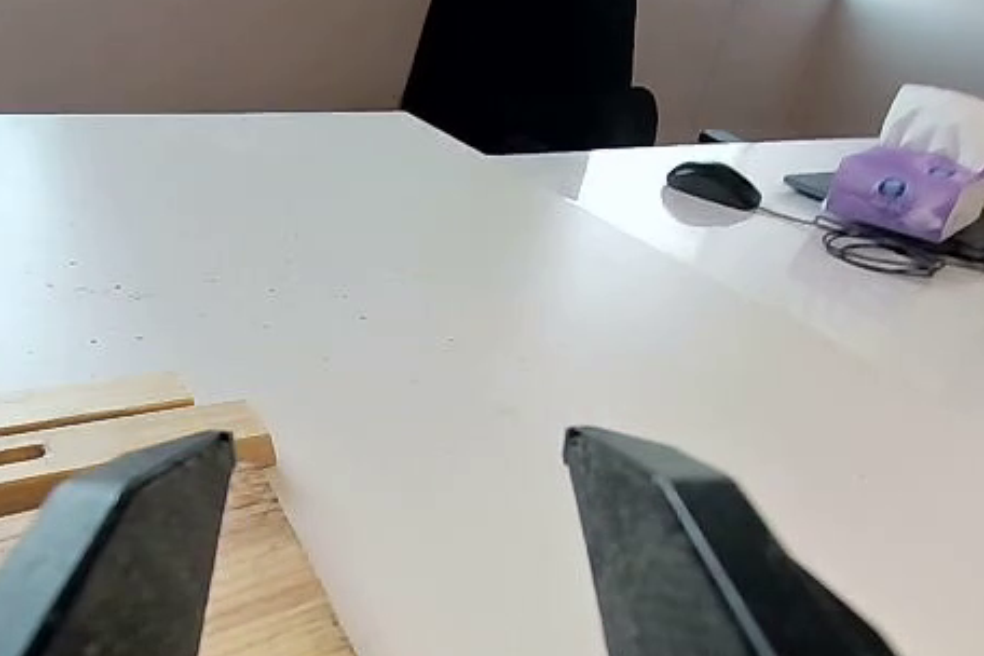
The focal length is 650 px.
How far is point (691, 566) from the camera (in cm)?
6.5
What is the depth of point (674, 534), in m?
0.068
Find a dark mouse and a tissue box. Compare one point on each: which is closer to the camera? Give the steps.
Dark mouse: at (711, 182), depth ≈ 71.0 cm
Tissue box: at (913, 193), depth ≈ 63.2 cm
Comparison: 63.2 < 71.0
Closer: tissue box
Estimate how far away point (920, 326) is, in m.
0.509
